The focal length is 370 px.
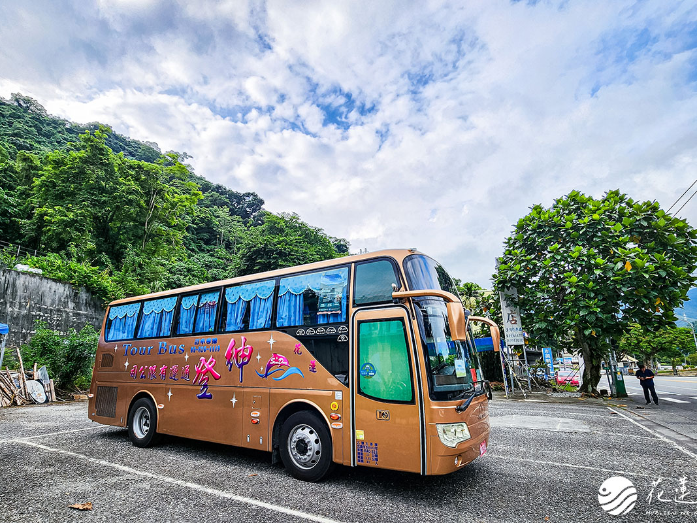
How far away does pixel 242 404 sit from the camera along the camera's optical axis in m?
5.95

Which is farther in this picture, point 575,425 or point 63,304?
point 63,304

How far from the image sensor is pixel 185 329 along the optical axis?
23.3 feet

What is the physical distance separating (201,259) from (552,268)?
38.2 m

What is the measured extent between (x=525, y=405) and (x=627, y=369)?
44.4 m

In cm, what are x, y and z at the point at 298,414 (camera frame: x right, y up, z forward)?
(-73, -223, 538)

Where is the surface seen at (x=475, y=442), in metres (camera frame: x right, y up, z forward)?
(1.60, -2.28, 4.71)

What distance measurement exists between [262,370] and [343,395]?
1564 mm

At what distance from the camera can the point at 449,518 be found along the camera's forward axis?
13.2ft

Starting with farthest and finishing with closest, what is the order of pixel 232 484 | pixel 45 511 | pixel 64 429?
pixel 64 429
pixel 232 484
pixel 45 511

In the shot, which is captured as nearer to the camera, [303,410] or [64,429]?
[303,410]

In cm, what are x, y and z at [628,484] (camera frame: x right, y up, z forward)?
(377, -302, 513)

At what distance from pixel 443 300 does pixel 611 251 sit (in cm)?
1216

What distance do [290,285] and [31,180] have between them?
39398 millimetres

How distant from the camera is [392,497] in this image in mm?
4610

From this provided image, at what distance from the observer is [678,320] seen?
1434 cm

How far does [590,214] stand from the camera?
568 inches

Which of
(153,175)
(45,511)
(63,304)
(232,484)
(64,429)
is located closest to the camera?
(45,511)

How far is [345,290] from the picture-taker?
5392 millimetres

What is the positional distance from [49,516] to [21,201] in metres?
36.1

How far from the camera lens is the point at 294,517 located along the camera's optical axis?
3989 millimetres

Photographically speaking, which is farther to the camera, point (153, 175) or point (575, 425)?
point (153, 175)

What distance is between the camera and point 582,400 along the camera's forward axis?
1507 centimetres
